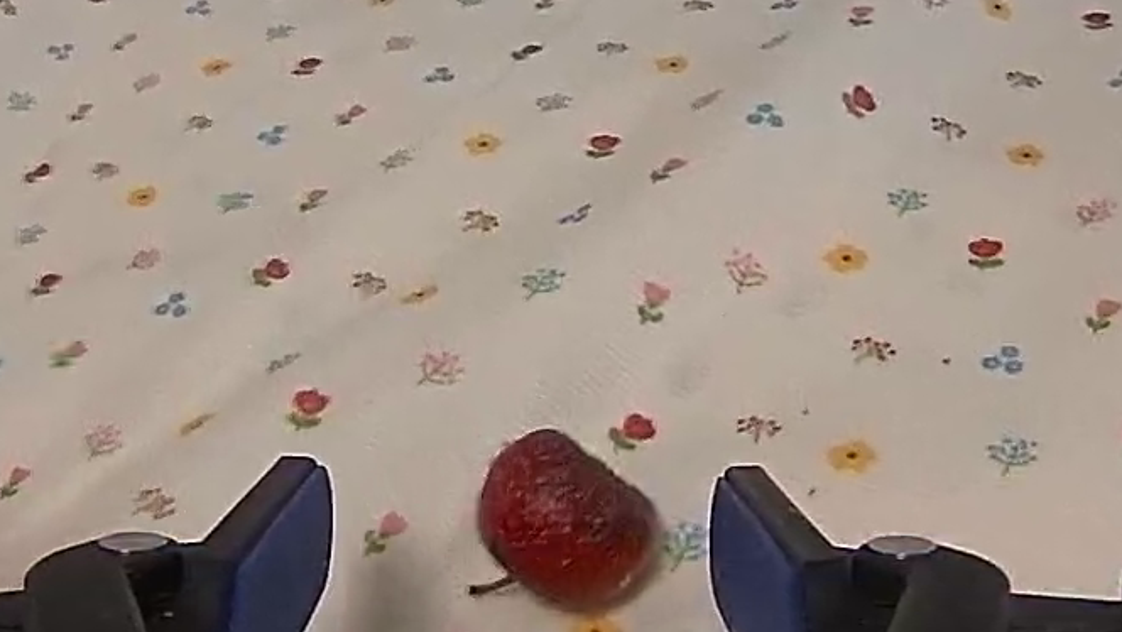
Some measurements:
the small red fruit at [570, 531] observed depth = 17 cm
